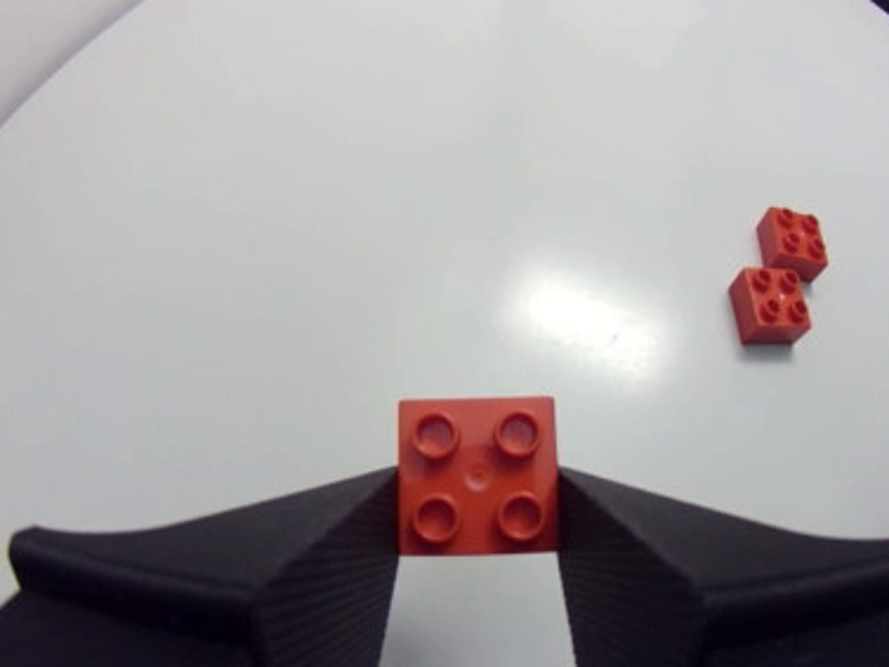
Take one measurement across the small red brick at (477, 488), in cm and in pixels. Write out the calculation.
Real size ≈ 3.0 cm
Edges: (477, 399), (477, 555)
Apparent size = 555 − 399 = 156 px
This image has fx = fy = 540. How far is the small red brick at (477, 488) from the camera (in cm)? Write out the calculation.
Distance from the camera = focal length × real size ÷ apparent size = 540 × 3.0 ÷ 156 = 10.4 cm
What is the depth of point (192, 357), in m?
0.220
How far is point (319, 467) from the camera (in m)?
0.201
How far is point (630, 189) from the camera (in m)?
0.267
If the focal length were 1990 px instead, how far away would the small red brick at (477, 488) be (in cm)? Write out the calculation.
Distance from the camera = focal length × real size ÷ apparent size = 1990 × 3.0 ÷ 156 = 38.3 cm
